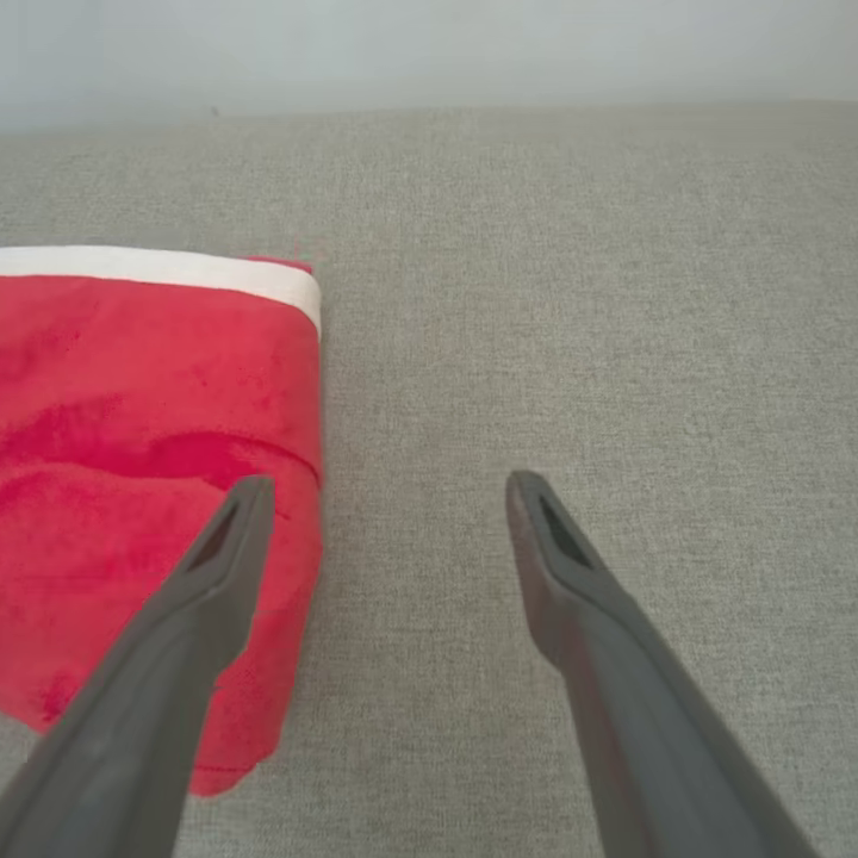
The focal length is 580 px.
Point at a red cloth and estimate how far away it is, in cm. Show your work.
Position in the image: (67, 391)
Edge pixels: (23, 720), (119, 249)
Apparent span = sqrt((119 - 23)^2 + (720 - 249)^2) = 481 px
Physical span: about 15.8 cm
Distance from the camera = focal length * physical span / apparent span = 580 * 15.8 / 481 = 19.1 cm
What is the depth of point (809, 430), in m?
0.212
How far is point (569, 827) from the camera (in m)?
0.169
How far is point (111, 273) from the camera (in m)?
0.202
